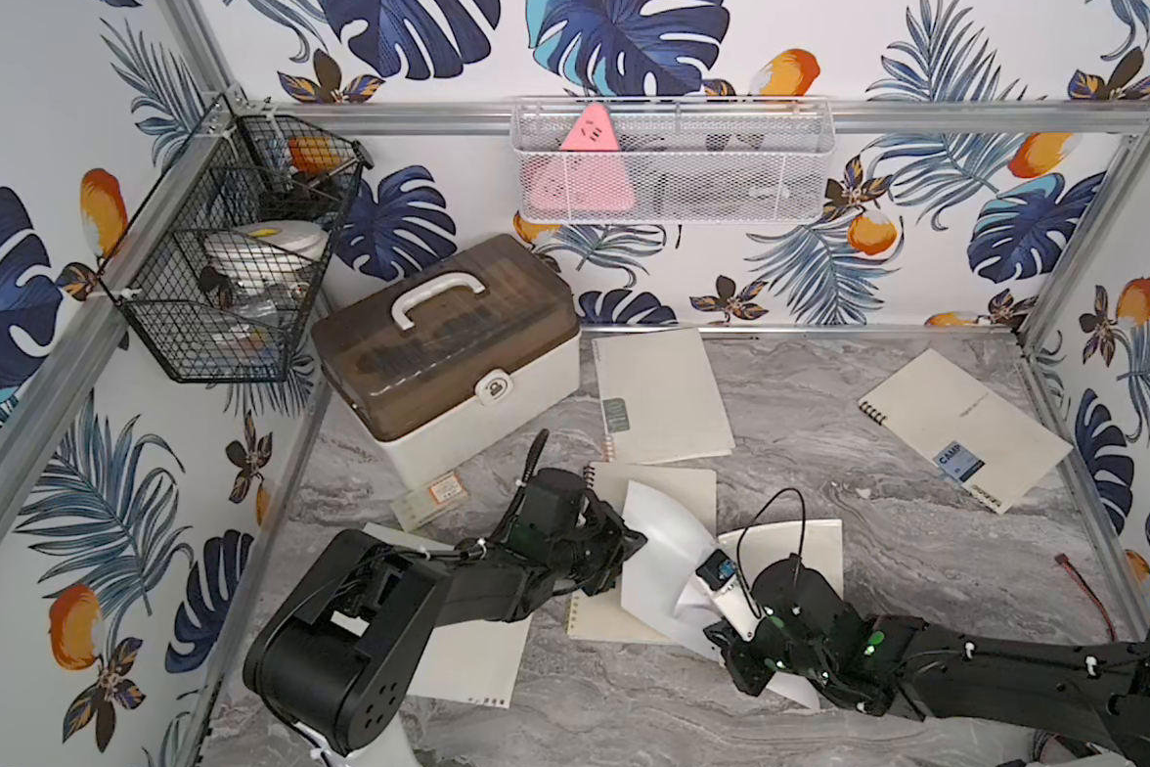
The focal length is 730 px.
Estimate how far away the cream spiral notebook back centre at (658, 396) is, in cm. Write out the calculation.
Actual size ≈ 19.1 cm
Endpoints: (597, 400), (718, 392)
Size in the image = √((718 − 597)² + (400 − 392)²) = 121 px
Distance = focal length × actual size ÷ size in the image = 730 × 19.1 ÷ 121 = 115.2 cm
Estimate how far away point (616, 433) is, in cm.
110.3
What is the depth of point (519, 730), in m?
0.840
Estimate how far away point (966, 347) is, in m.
1.222
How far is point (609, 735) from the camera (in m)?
0.837
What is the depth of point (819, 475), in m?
1.059
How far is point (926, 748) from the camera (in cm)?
83.2
